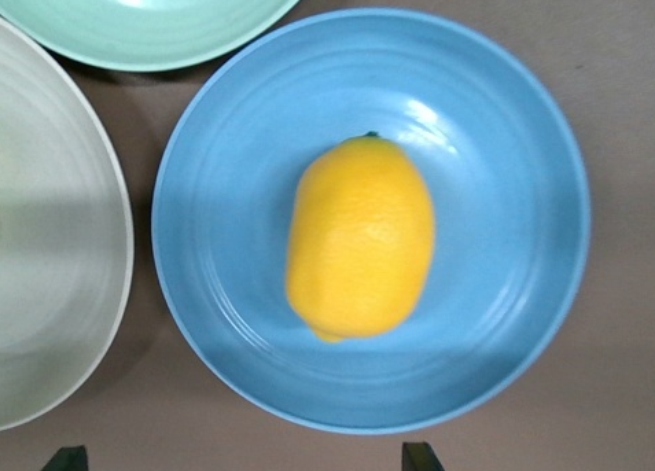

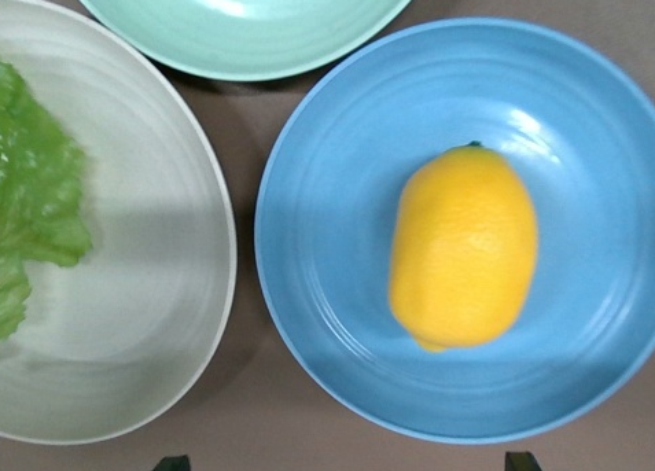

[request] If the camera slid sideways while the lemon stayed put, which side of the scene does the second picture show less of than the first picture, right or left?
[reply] right
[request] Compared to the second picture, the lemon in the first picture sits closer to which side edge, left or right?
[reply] left
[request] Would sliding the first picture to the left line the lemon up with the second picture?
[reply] no
